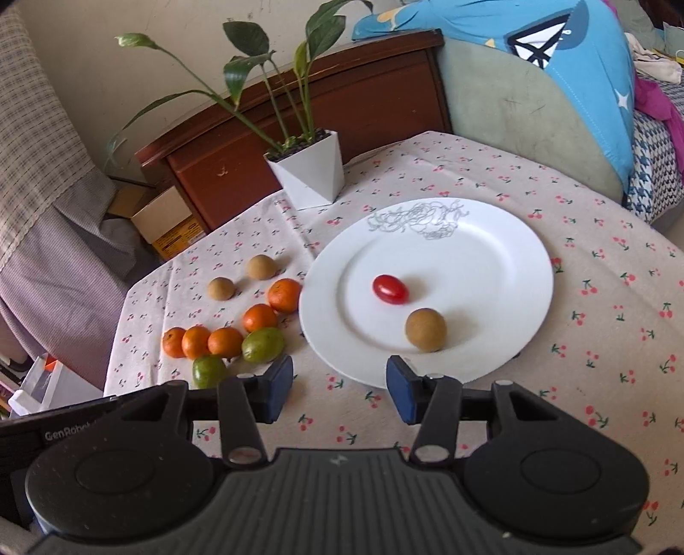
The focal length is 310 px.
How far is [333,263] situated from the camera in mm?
289

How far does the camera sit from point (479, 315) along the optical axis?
0.202 metres

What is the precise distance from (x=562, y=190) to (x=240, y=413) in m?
0.343

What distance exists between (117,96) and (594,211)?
962 mm

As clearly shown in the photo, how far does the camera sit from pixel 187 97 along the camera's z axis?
63.2 cm

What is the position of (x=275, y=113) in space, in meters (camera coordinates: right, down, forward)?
(-0.085, -0.239, 0.387)

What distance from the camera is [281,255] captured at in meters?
0.348

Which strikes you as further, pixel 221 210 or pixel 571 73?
pixel 221 210

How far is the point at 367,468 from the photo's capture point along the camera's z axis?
5.2 centimetres

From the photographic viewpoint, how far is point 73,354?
46.2 cm

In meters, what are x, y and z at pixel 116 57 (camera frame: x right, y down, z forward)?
(-0.553, -0.574, 0.489)

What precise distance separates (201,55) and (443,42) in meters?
0.571

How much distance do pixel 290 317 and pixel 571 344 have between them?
0.224 meters

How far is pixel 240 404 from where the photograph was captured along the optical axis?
77 millimetres

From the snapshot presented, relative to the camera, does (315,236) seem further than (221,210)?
No

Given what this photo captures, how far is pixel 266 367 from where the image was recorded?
0.240m

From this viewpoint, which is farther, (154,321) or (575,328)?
(154,321)

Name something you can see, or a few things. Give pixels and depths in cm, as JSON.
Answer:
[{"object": "red cherry tomato", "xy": [389, 289], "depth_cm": 23.2}, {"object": "brown round fruit", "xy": [425, 328], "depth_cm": 18.9}, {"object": "blue-covered sofa", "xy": [555, 85], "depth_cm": 24.2}, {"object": "white plate", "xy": [491, 238], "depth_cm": 24.8}]
